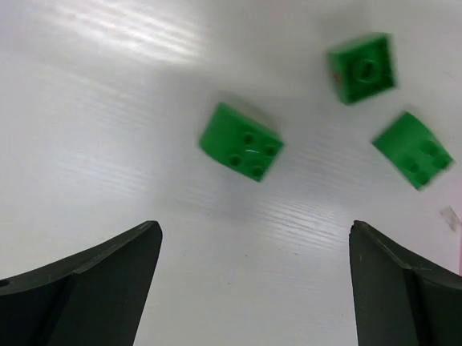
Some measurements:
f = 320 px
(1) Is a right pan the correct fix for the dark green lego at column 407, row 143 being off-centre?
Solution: yes
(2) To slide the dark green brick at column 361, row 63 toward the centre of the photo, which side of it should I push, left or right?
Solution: right
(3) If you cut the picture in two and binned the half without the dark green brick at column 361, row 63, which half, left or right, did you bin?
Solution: left
